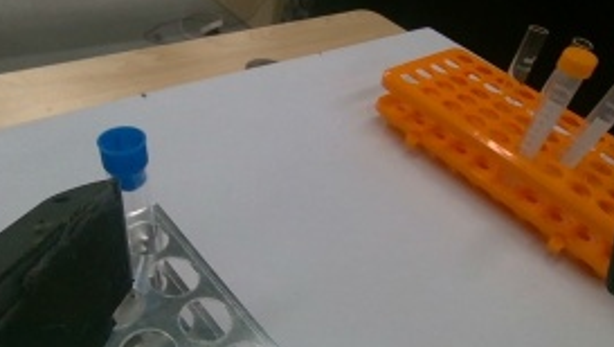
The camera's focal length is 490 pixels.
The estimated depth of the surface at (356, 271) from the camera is 30.5cm.
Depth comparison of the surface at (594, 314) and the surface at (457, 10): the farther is the surface at (457, 10).
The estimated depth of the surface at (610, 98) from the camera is 32.2cm.
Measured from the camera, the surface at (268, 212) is 33.0cm away.
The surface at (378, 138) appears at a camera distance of 42.2cm.
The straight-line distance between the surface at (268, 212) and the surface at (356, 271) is 7.1cm.
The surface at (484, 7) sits 120.2cm from the camera.
